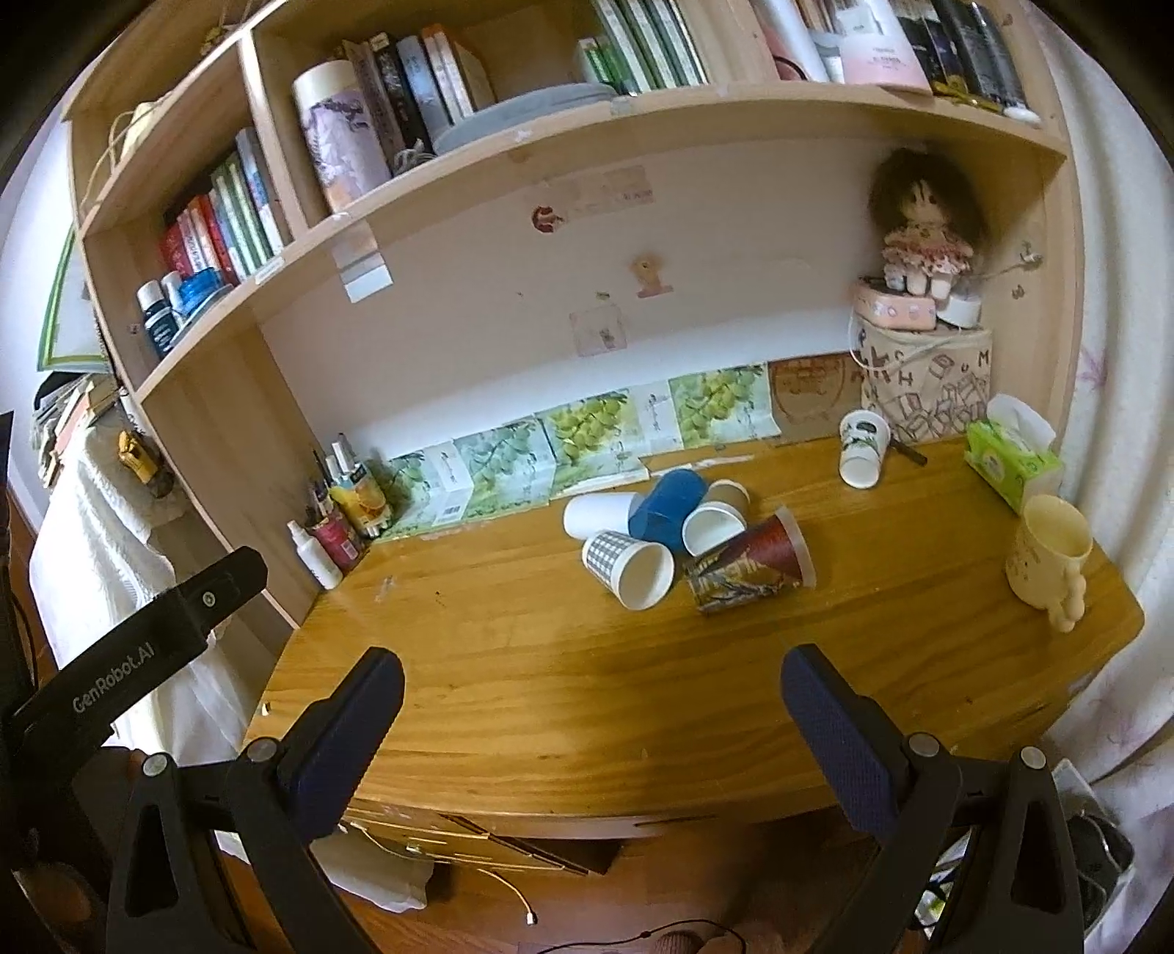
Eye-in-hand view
A graduated filter darkens the photo progressively toward its top edge. Which of the doll or the beige cup at pixel [716, 522] gets darkened more?
the doll
Reading the scene right to left like a line of text, which comes first, the doll or the beige cup at pixel [716, 522]?
the doll
If the screen darkens row by row starting at the top, which of the doll or the beige cup at pixel [716, 522] goes dark first?
the doll
If an outpainting tool extended the scene outward past the doll, away from the grey checked cup at pixel [628, 562], which border would grow, left or right?
right
Switching this landscape shot to portrait by rotating it 90 degrees to the right, is the white patterned cup at pixel [863, 448] below or above the blue cup at pixel [668, 507]?
below
